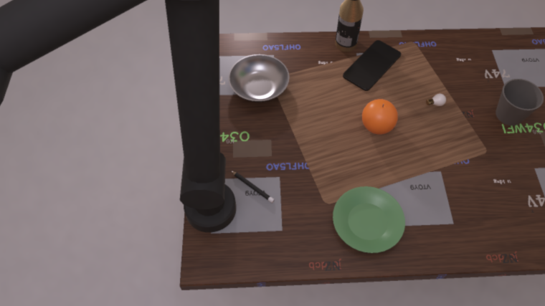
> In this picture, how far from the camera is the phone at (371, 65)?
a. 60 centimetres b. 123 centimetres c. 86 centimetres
b
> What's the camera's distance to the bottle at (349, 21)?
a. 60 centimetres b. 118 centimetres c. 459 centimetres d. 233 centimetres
b
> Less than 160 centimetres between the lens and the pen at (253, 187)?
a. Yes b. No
a
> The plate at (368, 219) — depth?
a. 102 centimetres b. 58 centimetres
a
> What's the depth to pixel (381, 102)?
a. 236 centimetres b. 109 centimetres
b
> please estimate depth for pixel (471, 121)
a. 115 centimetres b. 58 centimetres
a
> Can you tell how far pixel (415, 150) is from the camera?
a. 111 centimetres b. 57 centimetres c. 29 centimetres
a
